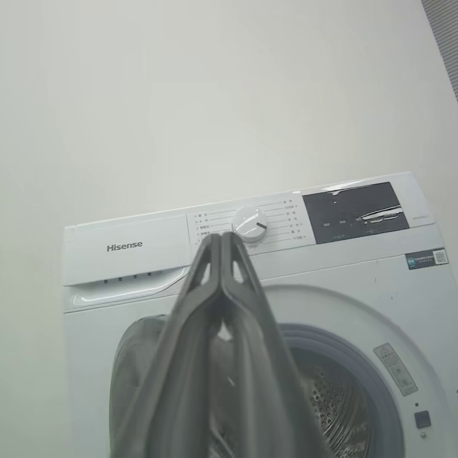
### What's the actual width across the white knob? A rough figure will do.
A gripper closing on the white knob needs an opening of about 6 centimetres.

